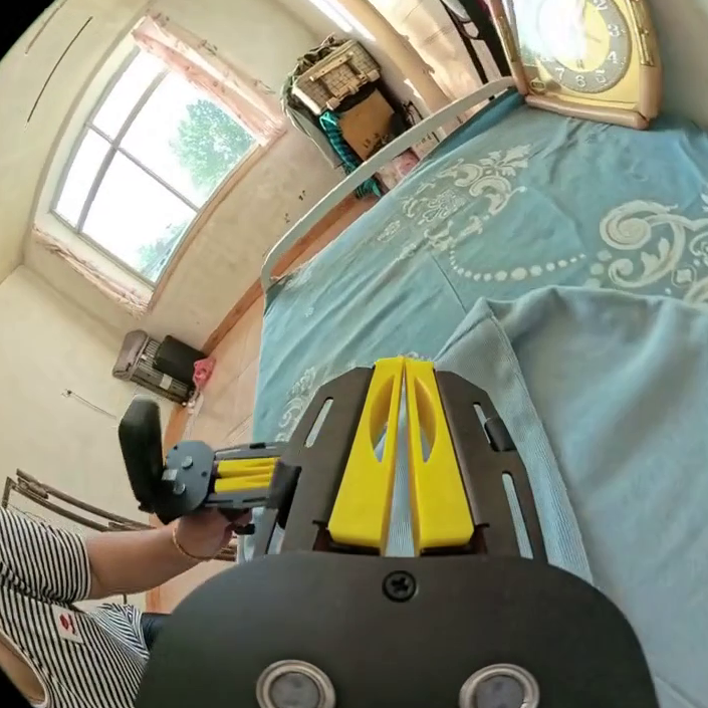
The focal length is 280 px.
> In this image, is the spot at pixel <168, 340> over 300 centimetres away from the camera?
yes
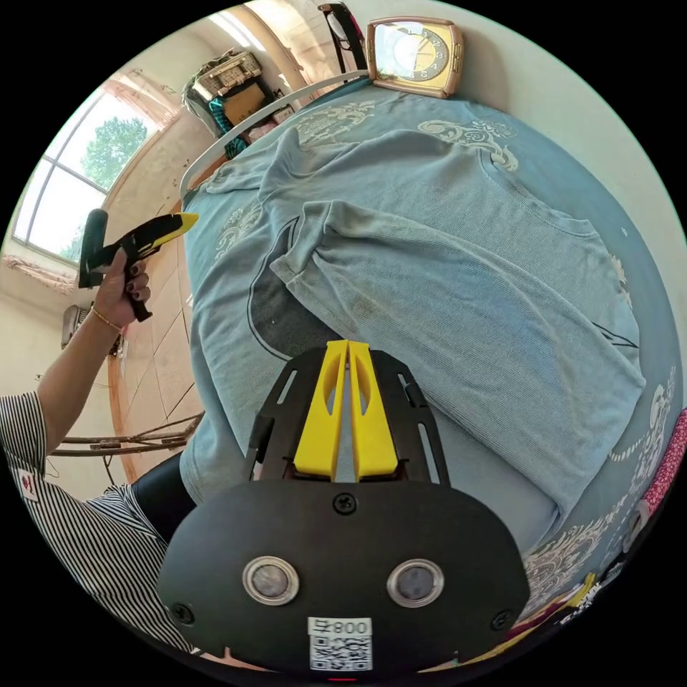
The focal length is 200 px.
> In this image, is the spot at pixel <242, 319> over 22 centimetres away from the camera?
yes
